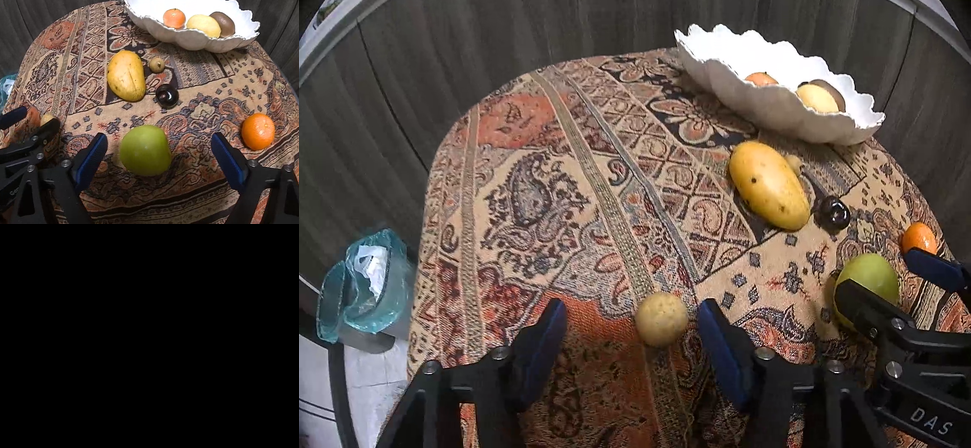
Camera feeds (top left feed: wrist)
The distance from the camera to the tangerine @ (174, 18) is 245 millimeters.
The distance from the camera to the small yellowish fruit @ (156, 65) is 195 millimeters.
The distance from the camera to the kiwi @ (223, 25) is 225 millimeters.
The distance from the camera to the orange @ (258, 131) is 126 millimeters.
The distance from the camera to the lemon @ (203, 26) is 205 millimeters.
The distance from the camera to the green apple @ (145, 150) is 105 millimeters.
